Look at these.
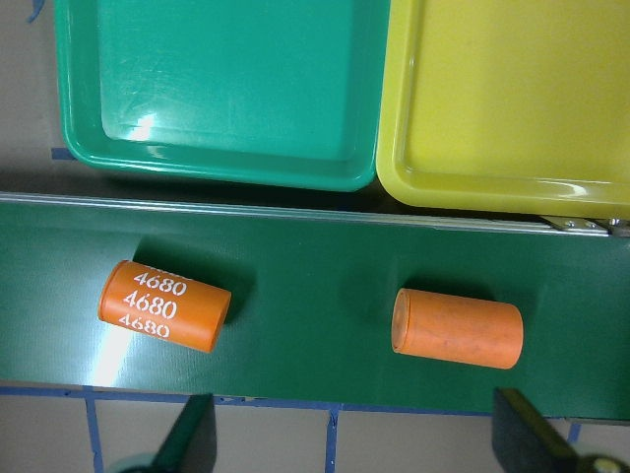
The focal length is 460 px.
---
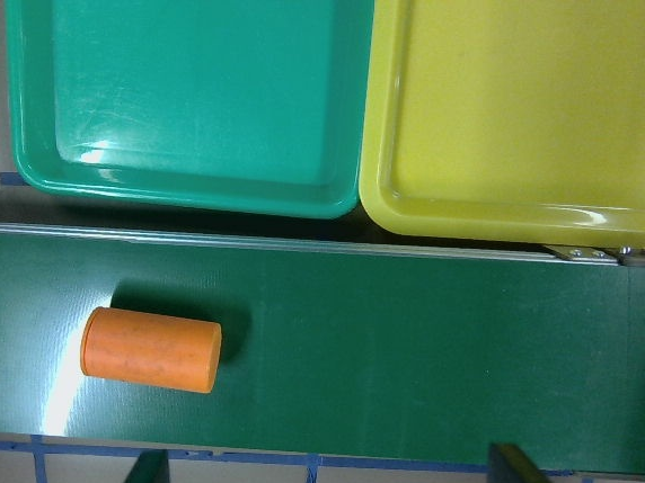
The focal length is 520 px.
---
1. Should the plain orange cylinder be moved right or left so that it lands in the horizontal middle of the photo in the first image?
left
